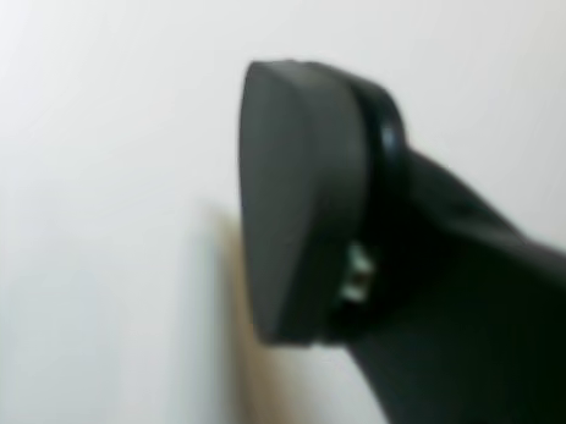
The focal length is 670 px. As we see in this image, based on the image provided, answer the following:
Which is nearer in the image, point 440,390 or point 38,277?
point 440,390

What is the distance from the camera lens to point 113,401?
14.4cm

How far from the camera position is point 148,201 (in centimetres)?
15.5

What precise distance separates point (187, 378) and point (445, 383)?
0.080m

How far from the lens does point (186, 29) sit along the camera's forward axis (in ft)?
0.547

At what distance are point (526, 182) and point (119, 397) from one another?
0.123 metres

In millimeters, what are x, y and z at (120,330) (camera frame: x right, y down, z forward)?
(-36, 27, 147)

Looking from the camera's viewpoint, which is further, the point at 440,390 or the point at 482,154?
the point at 482,154

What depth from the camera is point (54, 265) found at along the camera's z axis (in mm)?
144

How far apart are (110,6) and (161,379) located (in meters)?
0.090

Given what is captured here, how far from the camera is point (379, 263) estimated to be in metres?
0.091

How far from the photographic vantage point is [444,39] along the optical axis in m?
0.199

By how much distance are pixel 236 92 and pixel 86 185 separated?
0.150 ft

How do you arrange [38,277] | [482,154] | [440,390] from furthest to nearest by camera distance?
[482,154] > [38,277] > [440,390]

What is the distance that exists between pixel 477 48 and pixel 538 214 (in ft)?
0.158

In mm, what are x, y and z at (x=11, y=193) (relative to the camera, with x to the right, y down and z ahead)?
(-61, -4, 142)

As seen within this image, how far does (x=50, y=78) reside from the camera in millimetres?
150

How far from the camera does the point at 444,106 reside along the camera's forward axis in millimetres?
194

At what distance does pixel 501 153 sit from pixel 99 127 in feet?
0.361

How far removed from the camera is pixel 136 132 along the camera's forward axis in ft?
0.514

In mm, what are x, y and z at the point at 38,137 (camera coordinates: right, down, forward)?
(-56, -17, 146)

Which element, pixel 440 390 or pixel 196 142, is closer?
pixel 440 390

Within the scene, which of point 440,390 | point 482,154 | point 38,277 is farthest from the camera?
point 482,154
